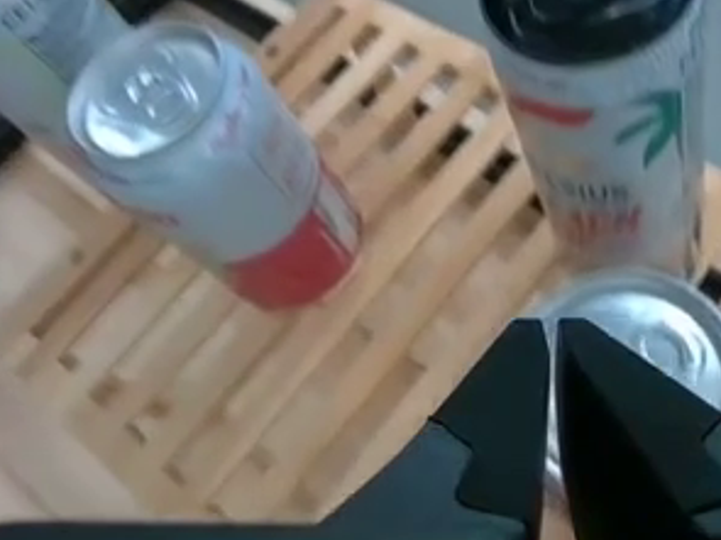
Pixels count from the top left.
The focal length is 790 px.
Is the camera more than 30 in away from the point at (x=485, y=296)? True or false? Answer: false
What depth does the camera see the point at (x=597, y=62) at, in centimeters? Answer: 17.5 cm
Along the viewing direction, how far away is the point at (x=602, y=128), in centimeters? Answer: 19.2 cm
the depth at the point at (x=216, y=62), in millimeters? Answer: 261 mm
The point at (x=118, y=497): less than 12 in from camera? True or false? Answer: false
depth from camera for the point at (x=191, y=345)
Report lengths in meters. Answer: 0.365 m
